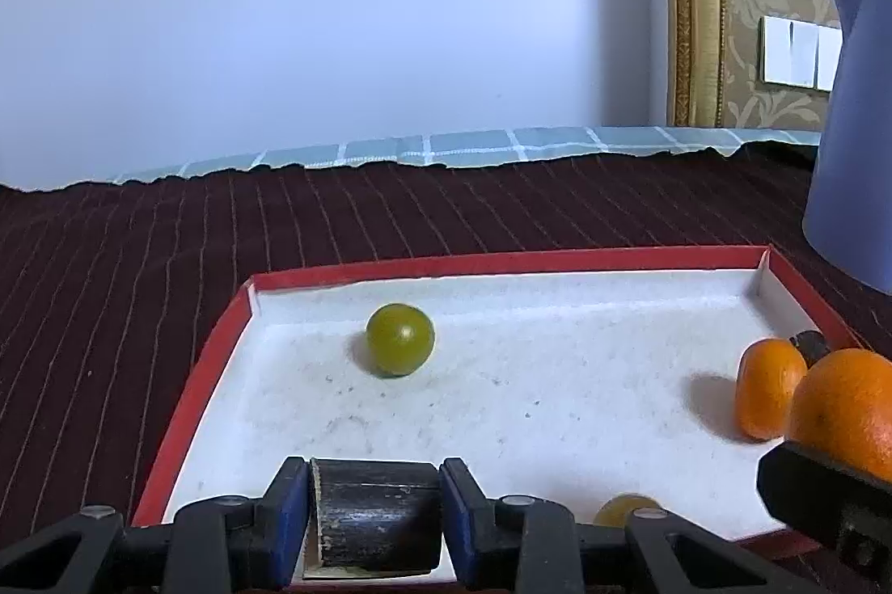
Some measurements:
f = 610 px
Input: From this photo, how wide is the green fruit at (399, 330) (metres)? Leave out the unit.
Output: 0.032
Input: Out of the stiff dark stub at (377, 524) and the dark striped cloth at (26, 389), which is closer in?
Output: stiff dark stub
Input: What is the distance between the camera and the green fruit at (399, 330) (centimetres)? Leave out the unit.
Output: 28.5
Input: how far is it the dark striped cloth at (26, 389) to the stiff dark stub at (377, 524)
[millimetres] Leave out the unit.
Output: 283
